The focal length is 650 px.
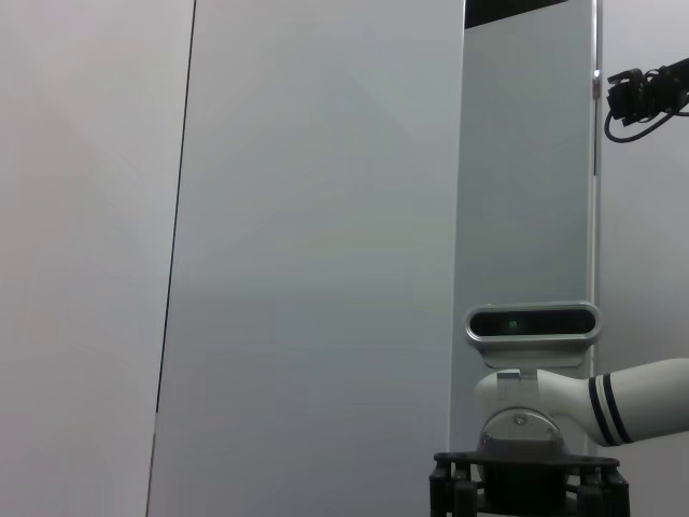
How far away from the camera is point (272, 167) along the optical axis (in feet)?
3.142

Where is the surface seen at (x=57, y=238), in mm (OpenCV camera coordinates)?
(-315, -26, 744)

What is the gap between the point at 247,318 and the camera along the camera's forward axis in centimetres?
94.0

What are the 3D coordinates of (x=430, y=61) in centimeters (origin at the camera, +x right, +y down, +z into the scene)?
(13.5, -29.0, 95.8)

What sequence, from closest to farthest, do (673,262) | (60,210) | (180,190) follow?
(60,210) → (180,190) → (673,262)

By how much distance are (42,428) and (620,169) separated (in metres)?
1.293

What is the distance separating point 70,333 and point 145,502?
0.371m

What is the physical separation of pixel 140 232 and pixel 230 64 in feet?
0.952

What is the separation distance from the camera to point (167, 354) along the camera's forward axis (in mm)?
994

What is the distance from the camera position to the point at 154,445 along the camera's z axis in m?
1.004

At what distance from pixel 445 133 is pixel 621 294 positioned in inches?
29.11

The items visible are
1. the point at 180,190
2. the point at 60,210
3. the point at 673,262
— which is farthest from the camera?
the point at 673,262

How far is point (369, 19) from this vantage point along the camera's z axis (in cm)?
97.6

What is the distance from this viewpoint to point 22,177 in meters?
0.683

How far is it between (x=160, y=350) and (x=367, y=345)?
1.079 feet

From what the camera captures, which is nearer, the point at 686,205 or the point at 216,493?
the point at 216,493

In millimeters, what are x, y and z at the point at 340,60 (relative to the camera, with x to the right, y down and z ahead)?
(5, -297, 972)

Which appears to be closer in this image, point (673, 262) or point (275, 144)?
point (275, 144)

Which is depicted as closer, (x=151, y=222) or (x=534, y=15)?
(x=151, y=222)

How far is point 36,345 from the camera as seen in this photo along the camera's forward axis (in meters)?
0.719

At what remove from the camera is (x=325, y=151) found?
953 mm

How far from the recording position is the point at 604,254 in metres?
1.482

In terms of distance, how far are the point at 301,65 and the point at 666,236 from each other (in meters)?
0.926
